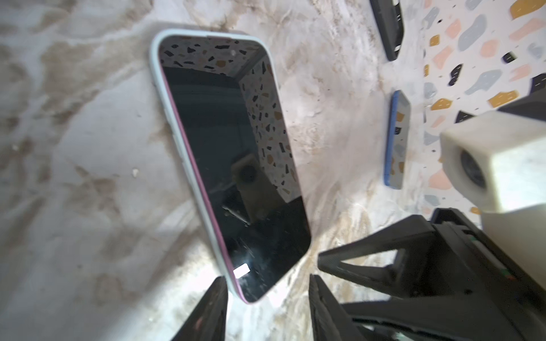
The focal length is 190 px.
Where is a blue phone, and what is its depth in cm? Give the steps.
Position in the image: (397, 138)
Edge pixels: (391, 188), (402, 92)
Apparent size = sqrt((402 - 391)^2 + (188 - 92)^2) = 97 px
Physical size: about 14.9 cm
Depth = focal length * physical size / apparent size = 190 * 14.9 / 97 = 29.2 cm
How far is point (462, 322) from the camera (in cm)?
8.6
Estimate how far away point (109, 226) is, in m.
0.087
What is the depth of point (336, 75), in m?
0.204
